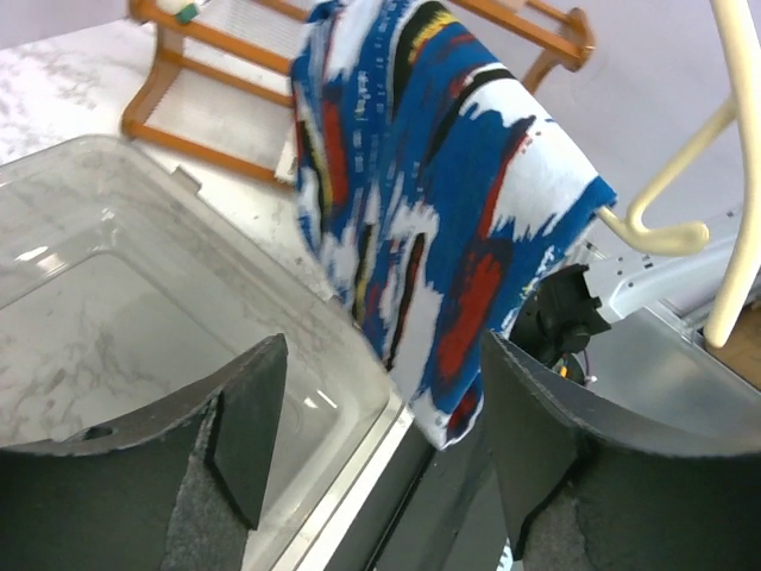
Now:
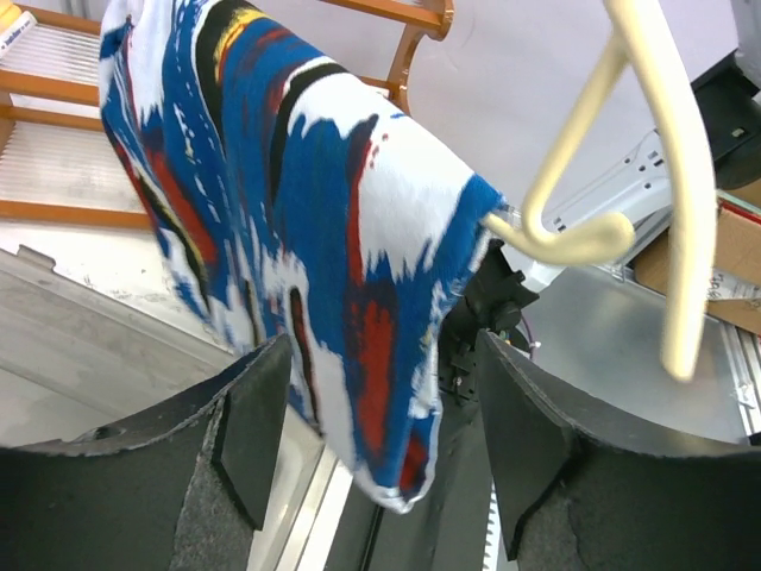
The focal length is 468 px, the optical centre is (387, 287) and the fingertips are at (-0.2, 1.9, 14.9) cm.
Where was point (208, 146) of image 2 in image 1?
[375, 110]
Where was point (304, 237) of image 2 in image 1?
[446, 195]
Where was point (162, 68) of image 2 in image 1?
[361, 42]
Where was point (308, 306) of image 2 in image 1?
[429, 250]
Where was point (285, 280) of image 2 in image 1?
[416, 226]
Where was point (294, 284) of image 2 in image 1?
[423, 231]
